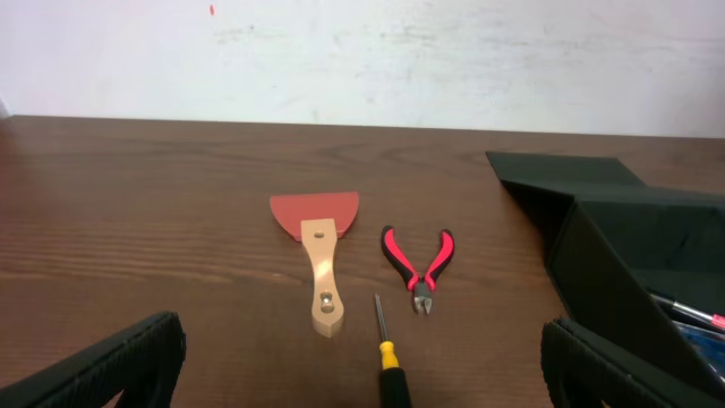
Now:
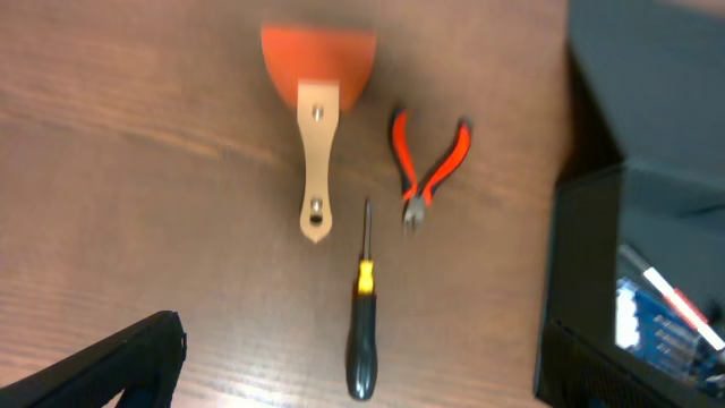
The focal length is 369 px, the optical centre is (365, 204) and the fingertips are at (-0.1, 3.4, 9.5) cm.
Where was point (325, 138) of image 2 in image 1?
[328, 251]
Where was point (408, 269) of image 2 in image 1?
[432, 348]
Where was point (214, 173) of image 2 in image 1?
[228, 294]
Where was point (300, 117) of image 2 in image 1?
[305, 241]
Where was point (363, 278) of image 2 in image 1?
[385, 356]
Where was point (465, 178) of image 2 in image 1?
[460, 269]
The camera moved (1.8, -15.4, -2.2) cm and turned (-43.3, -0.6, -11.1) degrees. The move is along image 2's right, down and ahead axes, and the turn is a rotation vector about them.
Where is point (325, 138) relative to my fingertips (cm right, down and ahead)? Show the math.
In image 1: (328, 251)
Lens distortion: small
Without the rotation = (328, 251) rotated by (43.3, 0.6, 11.1) degrees = (346, -73)
Parallax in y = -73 - 138 = -211 px
Pixels from centre = -73 - 204 = -277 px
Depth = (focal length * move down - pixels from centre * move ahead) / parallax = (369 * (-15.4) - (-277) * (-2.2)) / (-211) = (-5682.6 - 609.4) / (-211) = -6292 / (-211) = 29.8 cm
Right of the camera = (x - centre x) * depth / focal length = (325 - 365) * 29.8 / 369 = -3.2 cm
Down from the camera = (y - centre y) * depth / focal length = (138 - 204) * 29.8 / 369 = -5.3 cm
From the fingertips = (right, down, depth) - fingertips = (-3.2, -5.3, 29.8) - (-0.1, 3.4, 9.5) = (-3.1, -8.7, 20.3) cm
Would closing now pinch that exact spot? no
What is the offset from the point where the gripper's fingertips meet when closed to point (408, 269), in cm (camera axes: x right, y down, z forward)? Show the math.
In image 1: (432, 348)
Lens distortion: small
Without the rotation = (432, 348) rotated by (43.3, 0.6, 11.1) degrees = (435, 68)
Parallax in y = 68 - 269 = -201 px
Pixels from centre = 68 - 204 = -136 px
Depth = (focal length * move down - pixels from centre * move ahead) / parallax = (369 * (-15.4) - (-136) * (-2.2)) / (-201) = (-5682.6 - 299.2) / (-201) = -5981.8 / (-201) = 29.8 cm
Right of the camera = (x - centre x) * depth / focal length = (408 - 365) * 29.8 / 369 = 3.5 cm
Down from the camera = (y - centre y) * depth / focal length = (269 - 204) * 29.8 / 369 = 5.2 cm
From the fingertips = (right, down, depth) - fingertips = (3.5, 5.2, 29.8) - (-0.1, 3.4, 9.5) = (3.6, 1.8, 20.3) cm
Would closing now pinch that exact spot? no
